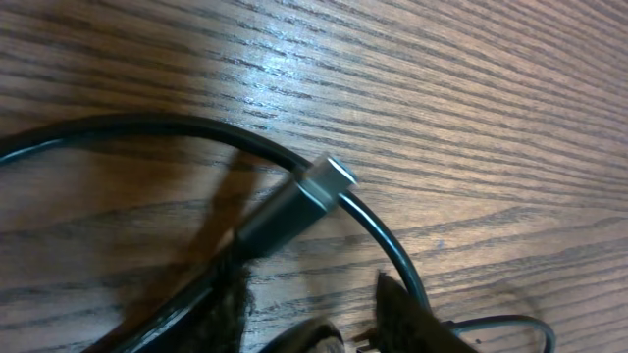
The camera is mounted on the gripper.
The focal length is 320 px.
- is the camera less than 56 mm away from the spot at pixel 226,127
= no
- How far does the camera sit from the spot at pixel 255,257? [millimeters]
= 92
- Which is closer to where the photo was taken from, the spot at pixel 58,259 or the spot at pixel 495,54?
= spot at pixel 58,259
- Range to the spot at pixel 121,23? [millimeters]
= 72
